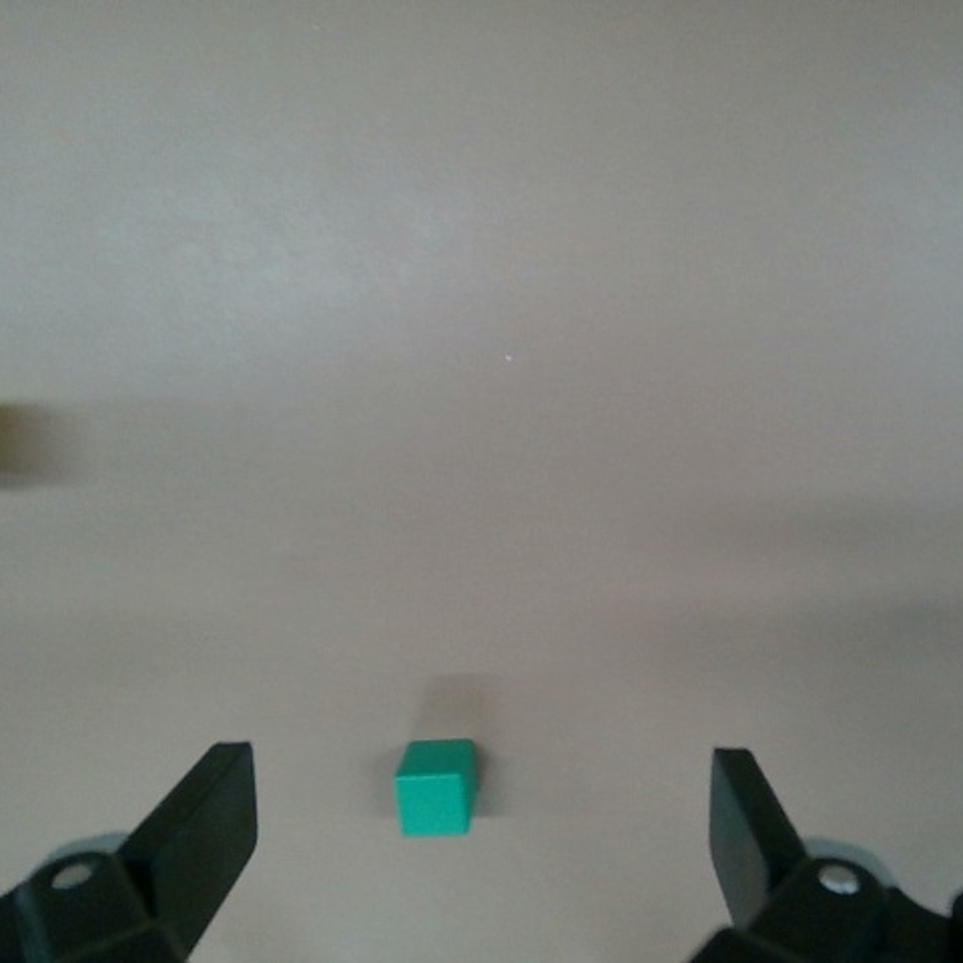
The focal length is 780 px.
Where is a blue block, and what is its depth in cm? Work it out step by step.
Location: (438, 781)
Edge pixels: (436, 741), (436, 835)
Size in the image = 835 - 741 = 94 px
Actual size ≈ 6.7 cm
Distance from the camera = focal length * actual size / size in the image = 780 * 6.7 / 94 = 55.6 cm
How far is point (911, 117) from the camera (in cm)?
49.4
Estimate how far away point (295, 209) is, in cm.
52.3
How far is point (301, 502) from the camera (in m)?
0.562
